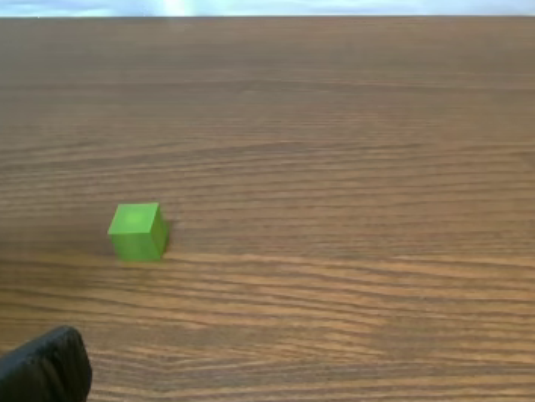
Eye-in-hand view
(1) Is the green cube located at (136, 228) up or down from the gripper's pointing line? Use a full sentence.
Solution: For pointing at the green cube located at (136, 228), the required vertical shift in the gripper's frame is down.
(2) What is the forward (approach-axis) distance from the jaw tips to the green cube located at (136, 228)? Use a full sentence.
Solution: The gripper's remaining advance to be level with the green cube located at (136, 228) is 19.0 centimeters.
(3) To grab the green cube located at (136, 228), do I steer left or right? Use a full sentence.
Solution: Relative to the gripper, the green cube located at (136, 228) is on the left.
